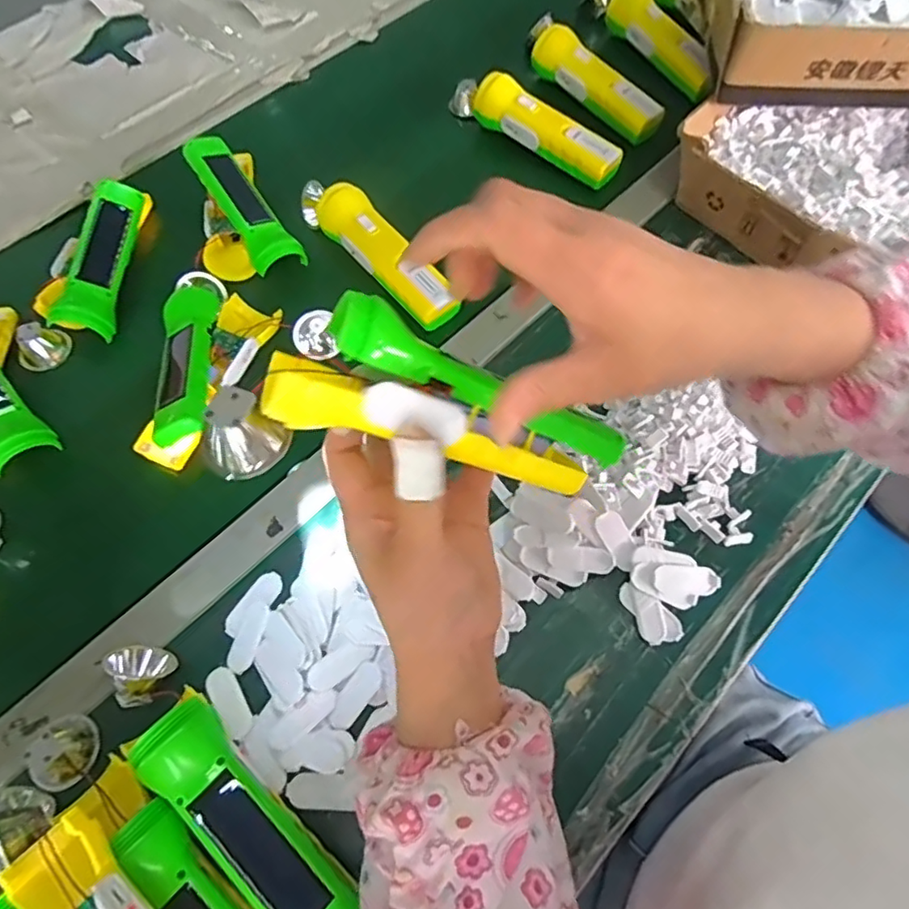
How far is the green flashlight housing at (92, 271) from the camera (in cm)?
55.8
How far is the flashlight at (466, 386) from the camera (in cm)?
29.0
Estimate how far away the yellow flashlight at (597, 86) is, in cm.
66.5
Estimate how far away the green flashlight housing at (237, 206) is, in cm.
58.1
